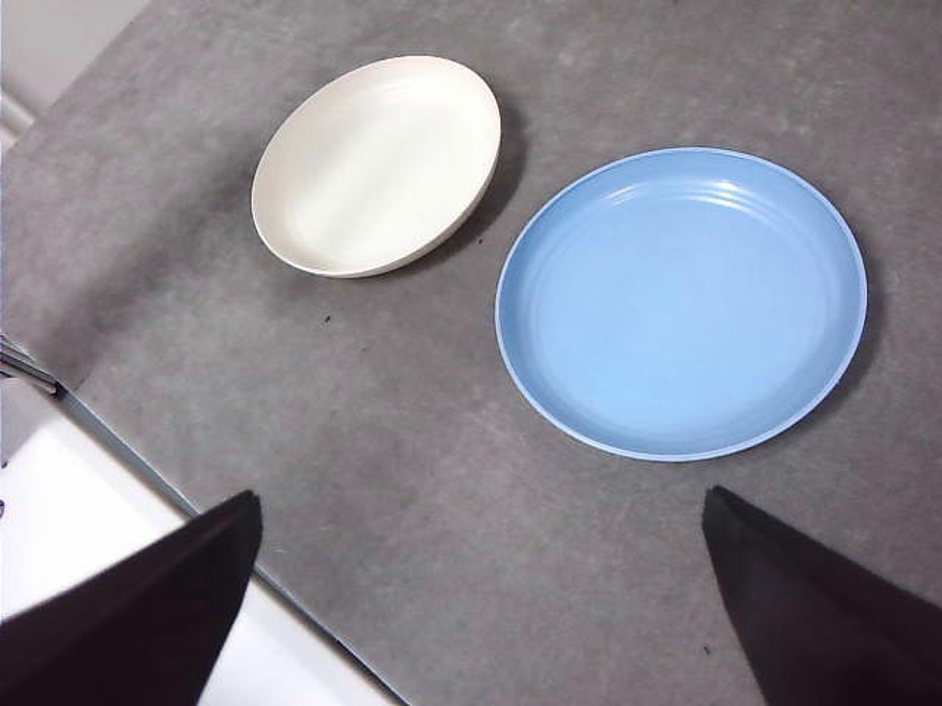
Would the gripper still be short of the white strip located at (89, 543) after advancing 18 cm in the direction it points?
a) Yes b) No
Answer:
a
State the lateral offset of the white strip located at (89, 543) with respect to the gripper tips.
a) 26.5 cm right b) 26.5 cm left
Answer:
b
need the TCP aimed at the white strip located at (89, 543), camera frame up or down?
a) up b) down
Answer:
b
